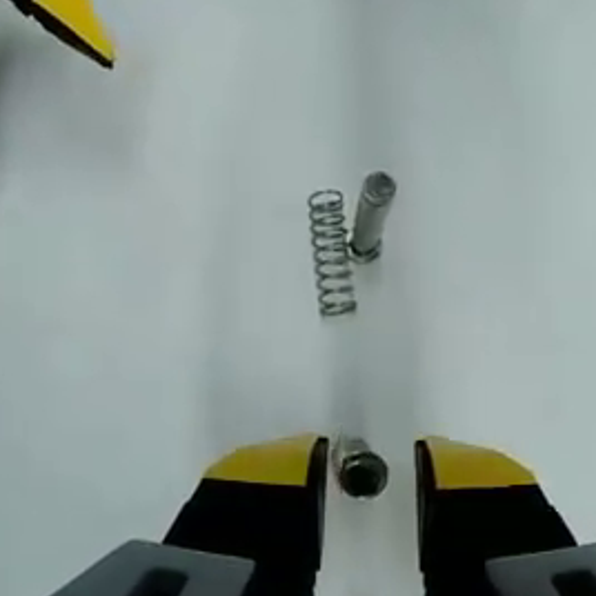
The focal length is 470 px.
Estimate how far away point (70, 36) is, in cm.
15.7
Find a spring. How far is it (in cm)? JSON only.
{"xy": [325, 205], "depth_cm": 21.6}
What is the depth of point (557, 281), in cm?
21.4
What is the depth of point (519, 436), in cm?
18.7
